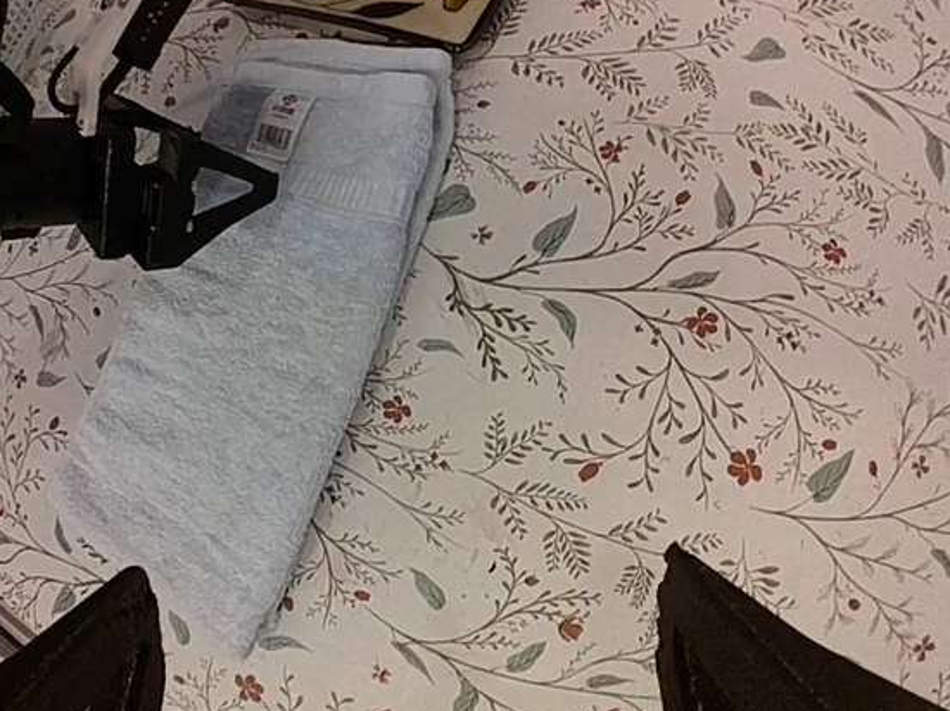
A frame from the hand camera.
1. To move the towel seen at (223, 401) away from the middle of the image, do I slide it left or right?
left
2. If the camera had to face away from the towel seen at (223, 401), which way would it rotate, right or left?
right
